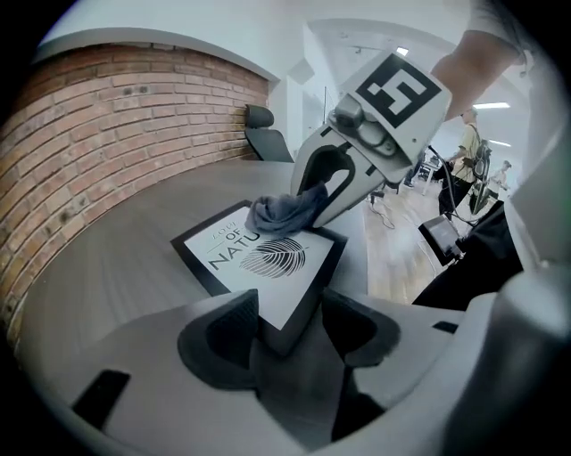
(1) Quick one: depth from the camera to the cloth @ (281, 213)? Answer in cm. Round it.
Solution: 14 cm or so.
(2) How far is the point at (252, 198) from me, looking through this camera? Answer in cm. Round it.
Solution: Estimated at 29 cm.
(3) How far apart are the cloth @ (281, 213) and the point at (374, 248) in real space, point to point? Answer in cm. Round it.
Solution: About 137 cm.
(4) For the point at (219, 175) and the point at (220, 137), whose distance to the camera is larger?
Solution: The point at (220, 137) sits farther back.
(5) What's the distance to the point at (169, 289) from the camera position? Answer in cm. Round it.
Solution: 11 cm or so.
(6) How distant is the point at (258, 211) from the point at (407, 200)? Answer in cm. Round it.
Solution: About 324 cm.
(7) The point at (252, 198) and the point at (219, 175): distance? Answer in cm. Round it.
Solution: 30 cm
